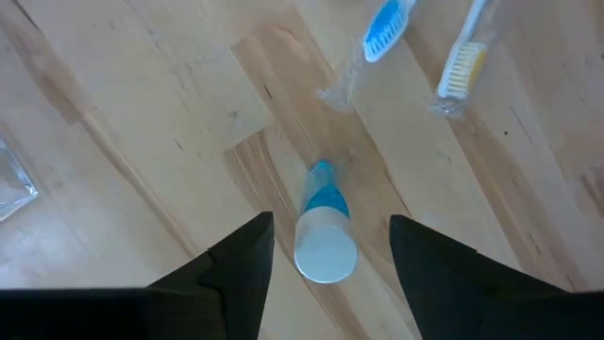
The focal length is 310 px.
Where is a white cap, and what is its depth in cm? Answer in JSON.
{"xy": [324, 234], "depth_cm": 10.5}
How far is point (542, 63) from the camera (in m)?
0.174
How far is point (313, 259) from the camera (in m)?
0.107
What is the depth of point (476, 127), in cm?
18.3
